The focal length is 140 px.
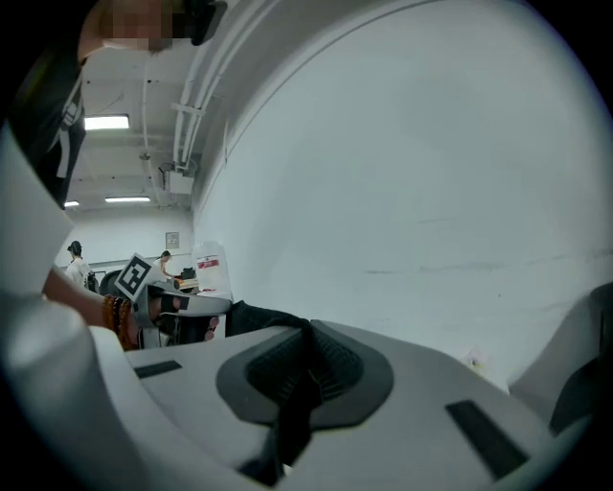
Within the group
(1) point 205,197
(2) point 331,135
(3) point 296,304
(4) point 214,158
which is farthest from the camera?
(1) point 205,197

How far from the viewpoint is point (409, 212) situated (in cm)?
29.5

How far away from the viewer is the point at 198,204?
2618mm

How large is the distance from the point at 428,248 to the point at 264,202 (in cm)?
71.8

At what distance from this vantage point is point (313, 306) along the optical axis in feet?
1.721

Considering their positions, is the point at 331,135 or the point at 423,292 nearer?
the point at 423,292

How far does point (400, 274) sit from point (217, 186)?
1.877 m

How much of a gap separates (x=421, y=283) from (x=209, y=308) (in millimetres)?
423

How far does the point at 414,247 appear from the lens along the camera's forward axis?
0.961 ft

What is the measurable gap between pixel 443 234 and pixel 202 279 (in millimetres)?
1581

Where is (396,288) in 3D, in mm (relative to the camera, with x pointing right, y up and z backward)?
(217, -102, -325)

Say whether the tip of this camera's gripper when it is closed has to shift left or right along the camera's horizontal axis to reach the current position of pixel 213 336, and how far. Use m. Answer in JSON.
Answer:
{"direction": "left", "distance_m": 0.156}

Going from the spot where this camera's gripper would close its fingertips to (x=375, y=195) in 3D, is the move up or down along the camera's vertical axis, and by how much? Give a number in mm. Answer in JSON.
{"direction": "up", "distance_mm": 191}

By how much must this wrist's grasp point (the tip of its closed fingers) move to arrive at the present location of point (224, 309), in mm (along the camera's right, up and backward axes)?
(-128, -45, -94)

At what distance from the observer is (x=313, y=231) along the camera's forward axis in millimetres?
505

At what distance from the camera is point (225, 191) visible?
1220 mm

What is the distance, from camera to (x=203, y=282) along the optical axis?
113.5cm

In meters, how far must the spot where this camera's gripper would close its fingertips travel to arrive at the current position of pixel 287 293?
0.552

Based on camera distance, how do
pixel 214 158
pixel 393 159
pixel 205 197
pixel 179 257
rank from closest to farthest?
1. pixel 393 159
2. pixel 214 158
3. pixel 205 197
4. pixel 179 257

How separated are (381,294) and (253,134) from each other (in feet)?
3.886

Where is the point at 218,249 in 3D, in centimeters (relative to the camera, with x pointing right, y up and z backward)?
(-86.7, -2.2, -125.0)

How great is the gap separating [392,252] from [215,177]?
2.085m

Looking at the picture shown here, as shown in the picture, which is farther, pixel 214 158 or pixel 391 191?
pixel 214 158

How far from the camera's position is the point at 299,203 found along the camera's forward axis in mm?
548

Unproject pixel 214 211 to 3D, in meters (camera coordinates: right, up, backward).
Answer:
(-1.184, 0.447, -1.575)

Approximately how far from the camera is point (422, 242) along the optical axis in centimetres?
27.8

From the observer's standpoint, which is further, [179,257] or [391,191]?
[179,257]
